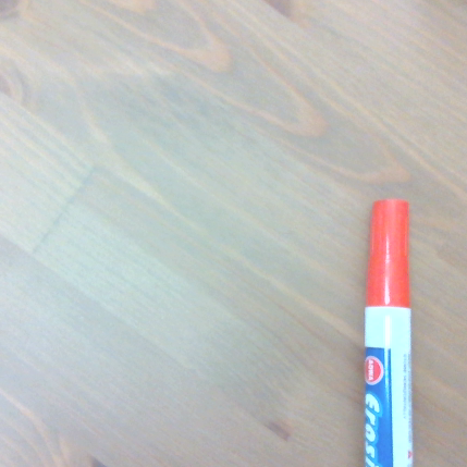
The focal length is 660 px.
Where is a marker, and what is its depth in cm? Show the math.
Pixel: (388, 312)
Endpoints: (365, 357), (409, 357)
Size in the image = 409 - 365 = 44 px
Real size ≈ 1.5 cm
Distance = focal length × real size / size in the image = 660 × 1.5 / 44 = 22.5 cm
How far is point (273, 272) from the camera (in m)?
0.251
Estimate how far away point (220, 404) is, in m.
0.245
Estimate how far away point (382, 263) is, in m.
0.238
